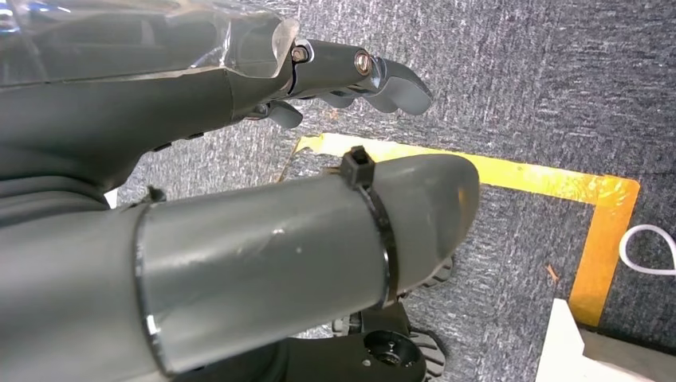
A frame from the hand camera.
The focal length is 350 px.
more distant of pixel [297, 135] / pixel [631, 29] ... pixel [297, 135]
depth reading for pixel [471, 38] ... 557 mm
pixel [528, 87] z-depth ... 525 mm
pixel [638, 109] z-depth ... 466 mm
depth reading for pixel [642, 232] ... 475 mm
